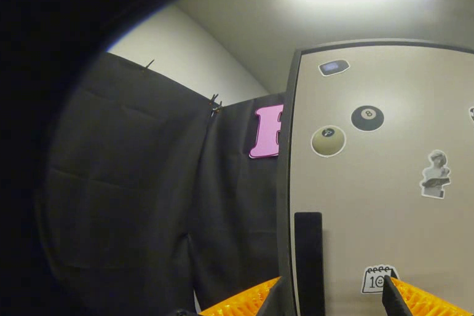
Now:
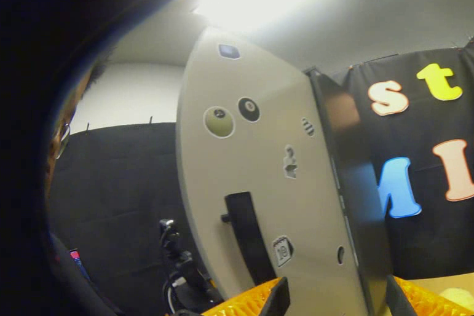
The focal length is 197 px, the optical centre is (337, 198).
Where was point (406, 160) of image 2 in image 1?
hidden
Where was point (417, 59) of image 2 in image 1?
hidden
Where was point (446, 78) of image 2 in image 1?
hidden
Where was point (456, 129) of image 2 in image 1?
hidden
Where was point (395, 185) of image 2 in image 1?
hidden
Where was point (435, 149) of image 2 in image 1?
hidden
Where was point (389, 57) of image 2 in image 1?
hidden
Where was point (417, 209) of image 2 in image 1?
hidden
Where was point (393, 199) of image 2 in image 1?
hidden
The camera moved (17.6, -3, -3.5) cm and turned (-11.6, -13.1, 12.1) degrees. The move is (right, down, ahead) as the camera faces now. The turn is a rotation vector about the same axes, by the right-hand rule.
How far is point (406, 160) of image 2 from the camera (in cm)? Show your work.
Same point in image 1: hidden, so can't triangulate
Estimated depth: about 90.3 cm
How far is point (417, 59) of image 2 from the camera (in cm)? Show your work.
Same point in image 1: hidden, so can't triangulate
Estimated depth: about 80.2 cm
